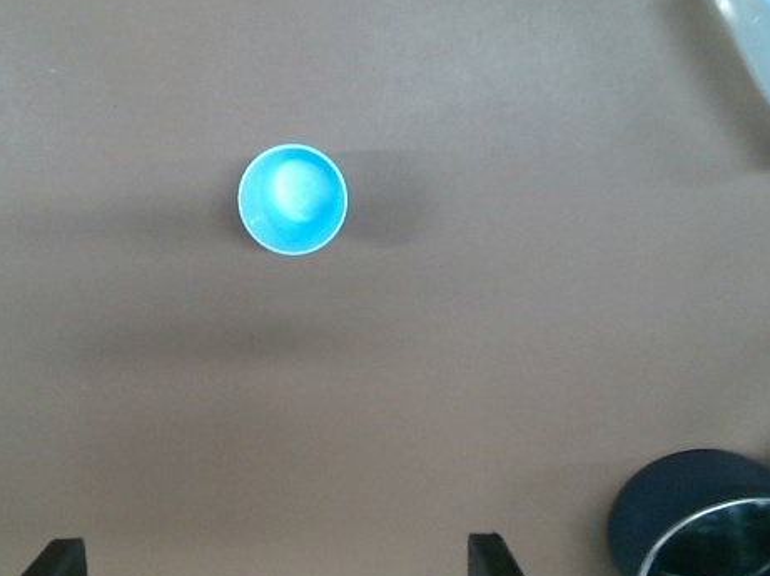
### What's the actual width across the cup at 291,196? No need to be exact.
8 cm

